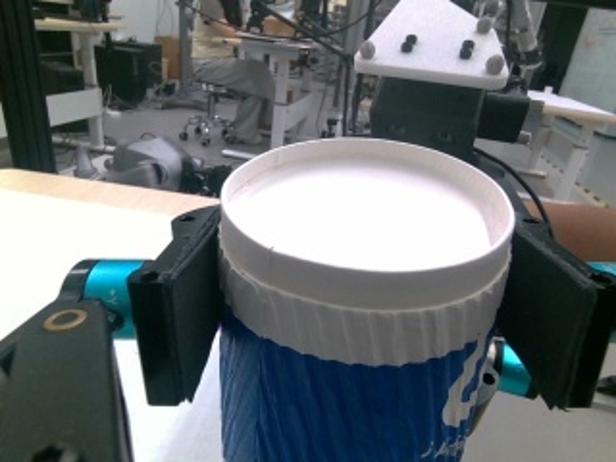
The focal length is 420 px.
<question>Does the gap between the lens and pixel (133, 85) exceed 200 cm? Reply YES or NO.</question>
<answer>YES</answer>
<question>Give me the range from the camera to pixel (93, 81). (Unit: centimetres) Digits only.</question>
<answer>250.8</answer>
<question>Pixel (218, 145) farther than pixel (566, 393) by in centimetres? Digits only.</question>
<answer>296.8</answer>
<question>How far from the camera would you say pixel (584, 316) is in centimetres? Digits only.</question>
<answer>6.9</answer>
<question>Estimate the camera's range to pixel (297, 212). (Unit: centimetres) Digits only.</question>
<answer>8.5</answer>
